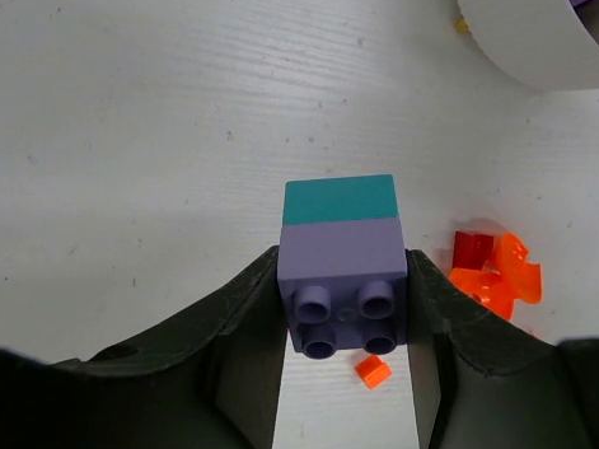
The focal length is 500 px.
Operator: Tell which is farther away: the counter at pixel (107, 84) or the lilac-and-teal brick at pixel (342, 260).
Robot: The counter
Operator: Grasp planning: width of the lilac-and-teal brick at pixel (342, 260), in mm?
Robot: 32 mm
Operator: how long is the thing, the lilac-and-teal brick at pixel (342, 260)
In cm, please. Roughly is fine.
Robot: 5 cm
